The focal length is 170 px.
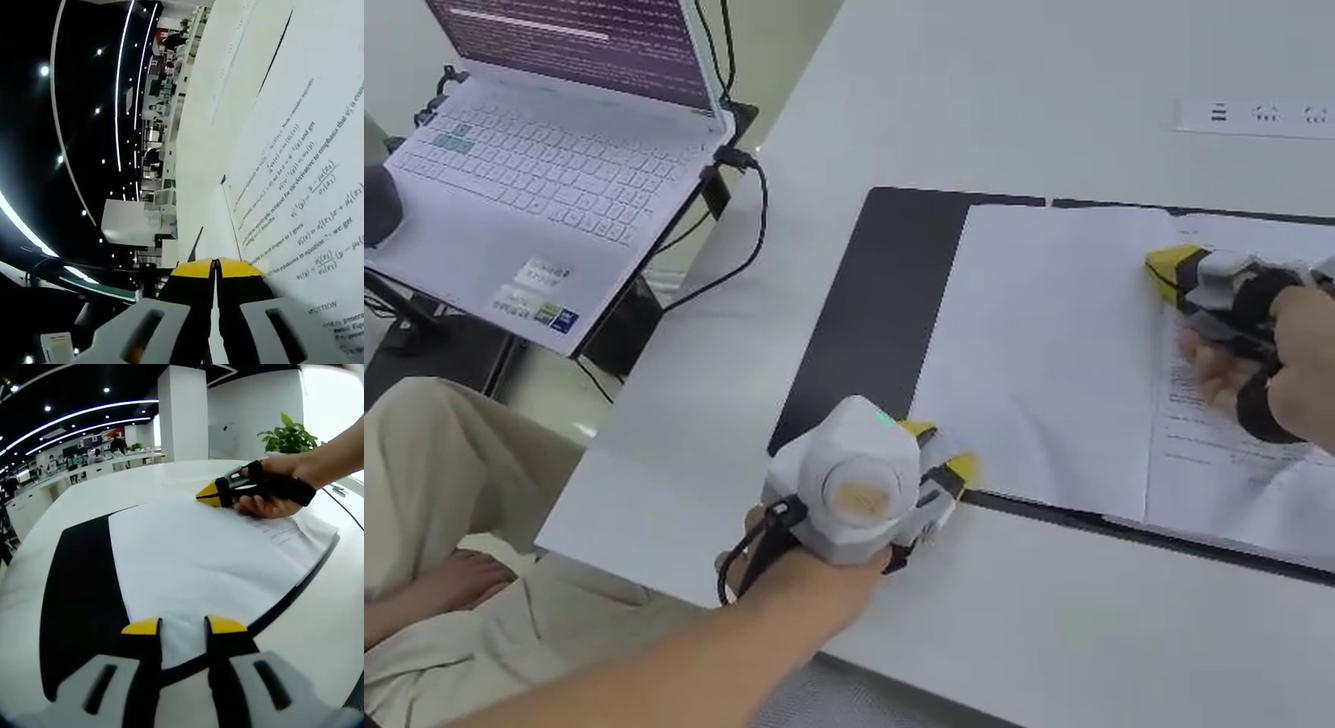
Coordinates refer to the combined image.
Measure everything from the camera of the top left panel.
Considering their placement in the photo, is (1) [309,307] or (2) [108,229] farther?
(2) [108,229]

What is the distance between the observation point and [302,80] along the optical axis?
0.058 metres

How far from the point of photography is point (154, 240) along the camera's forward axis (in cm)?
417.8

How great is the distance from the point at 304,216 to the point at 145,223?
426.4 centimetres

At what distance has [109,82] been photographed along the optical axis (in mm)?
3807

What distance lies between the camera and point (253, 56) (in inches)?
4.89

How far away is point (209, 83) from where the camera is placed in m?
0.299

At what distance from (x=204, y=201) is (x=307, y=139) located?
20.6 cm

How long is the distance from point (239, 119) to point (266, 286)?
0.477 ft

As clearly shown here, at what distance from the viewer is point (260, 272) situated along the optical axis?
8.3cm

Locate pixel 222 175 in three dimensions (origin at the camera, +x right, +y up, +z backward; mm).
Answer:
(46, 7, -191)

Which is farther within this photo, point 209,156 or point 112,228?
point 112,228

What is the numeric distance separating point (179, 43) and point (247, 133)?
4209 millimetres

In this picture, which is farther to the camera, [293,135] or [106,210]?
[106,210]

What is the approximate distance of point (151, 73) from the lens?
13.569 ft

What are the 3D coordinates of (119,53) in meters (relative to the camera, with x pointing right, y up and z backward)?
(-1.929, 3.510, -3.538)

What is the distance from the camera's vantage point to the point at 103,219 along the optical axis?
4294 mm
